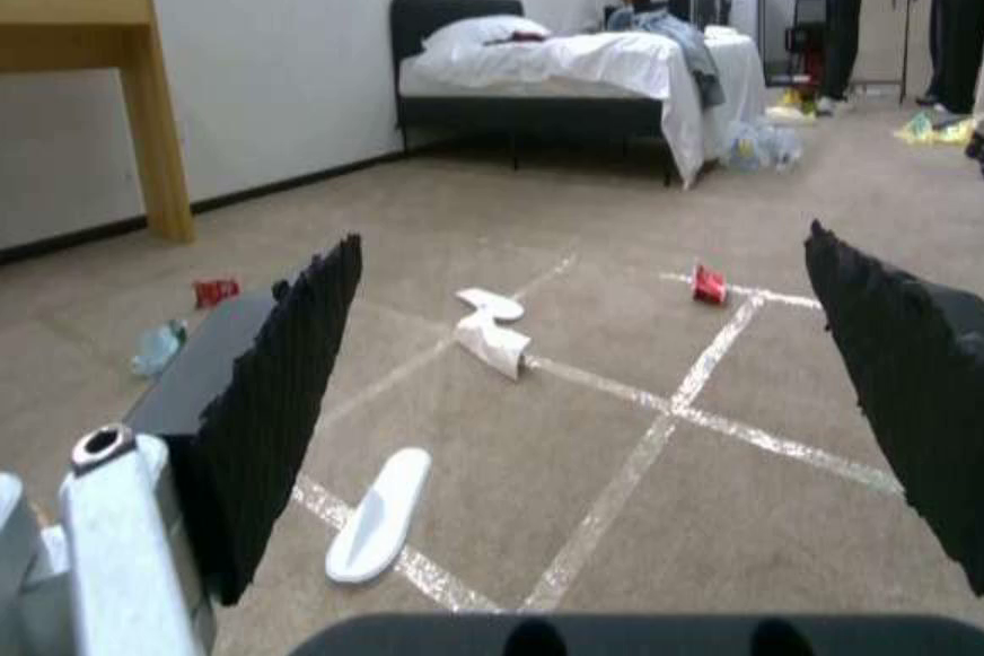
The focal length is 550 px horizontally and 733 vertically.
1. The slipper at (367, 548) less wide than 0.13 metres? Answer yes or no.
yes
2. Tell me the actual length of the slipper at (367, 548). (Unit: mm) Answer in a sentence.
The true length of the slipper at (367, 548), not its pixel size, is 251 millimetres.
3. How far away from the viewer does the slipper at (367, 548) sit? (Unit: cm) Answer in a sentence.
The distance from the camera to the slipper at (367, 548) is 82.8 centimetres.
